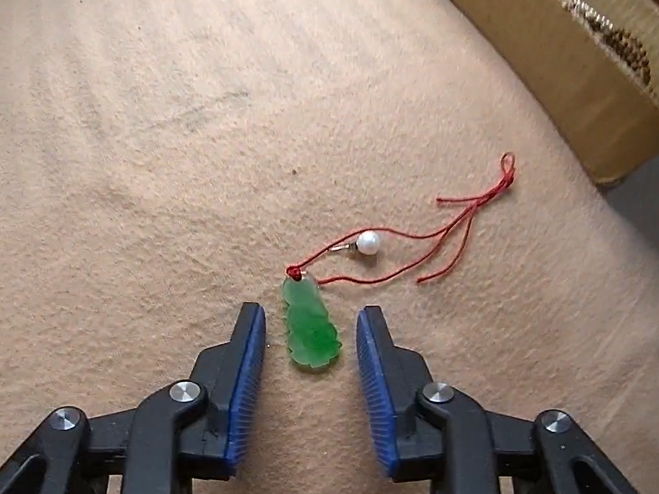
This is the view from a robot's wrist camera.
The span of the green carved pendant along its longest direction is 0.031 m.
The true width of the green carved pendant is 0.014 m.
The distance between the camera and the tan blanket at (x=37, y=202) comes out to 0.133 m.
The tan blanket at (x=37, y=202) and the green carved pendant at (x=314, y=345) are 0.120 m apart.
